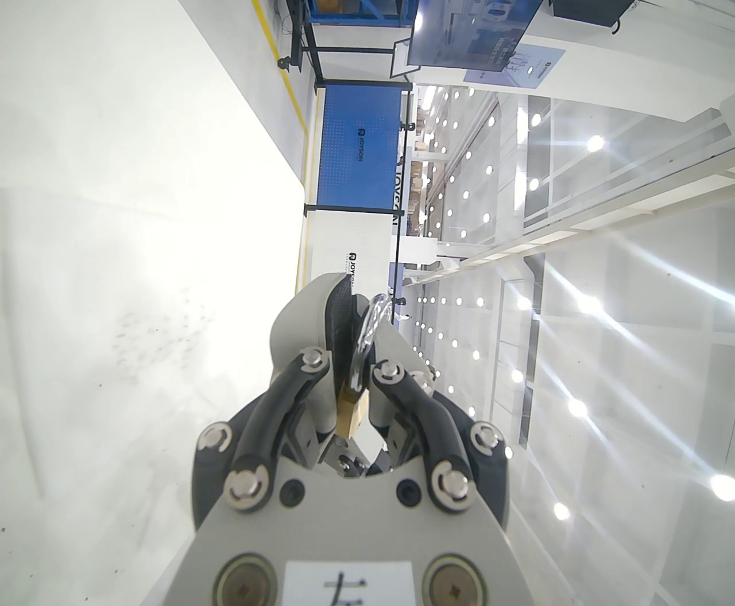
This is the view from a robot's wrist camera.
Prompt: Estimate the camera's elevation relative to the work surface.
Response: Approx. 19.2 centimetres.

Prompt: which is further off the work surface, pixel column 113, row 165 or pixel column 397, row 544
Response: Pixel column 397, row 544.

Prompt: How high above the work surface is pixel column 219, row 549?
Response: Approx. 17.0 centimetres.

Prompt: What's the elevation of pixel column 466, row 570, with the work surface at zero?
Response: Approx. 21.7 centimetres.

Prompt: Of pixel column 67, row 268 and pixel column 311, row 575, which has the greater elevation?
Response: Pixel column 311, row 575.

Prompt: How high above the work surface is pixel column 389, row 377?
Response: Approx. 20.2 centimetres.

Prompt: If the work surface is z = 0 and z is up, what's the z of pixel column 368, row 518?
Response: Approx. 19.8 centimetres.

